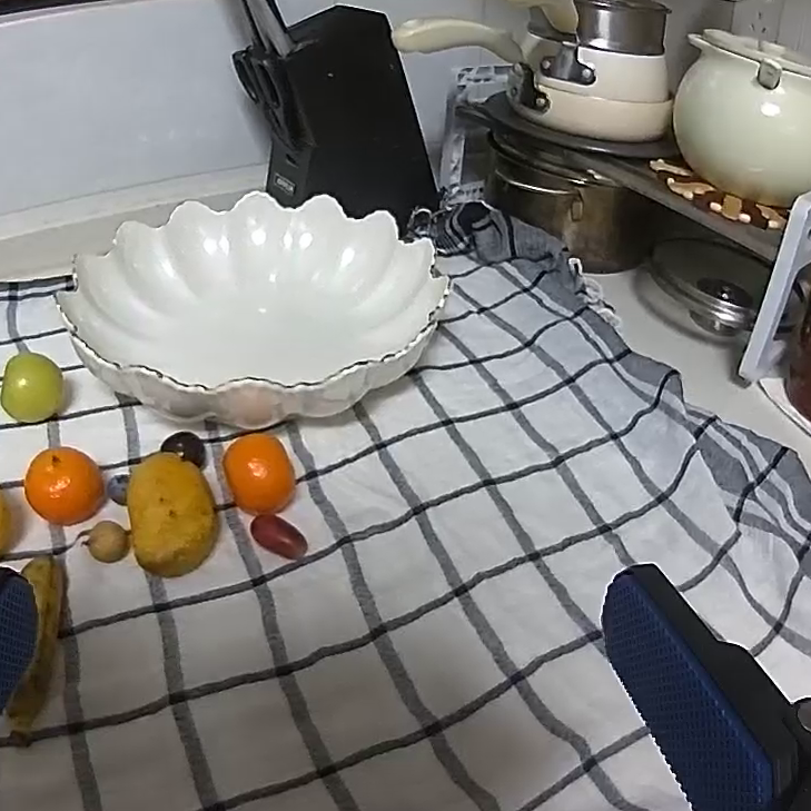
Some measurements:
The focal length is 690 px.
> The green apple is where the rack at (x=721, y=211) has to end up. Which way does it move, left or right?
Left
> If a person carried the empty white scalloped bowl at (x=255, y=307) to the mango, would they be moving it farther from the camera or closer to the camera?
Closer
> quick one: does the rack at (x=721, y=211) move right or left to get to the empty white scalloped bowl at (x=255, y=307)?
Left
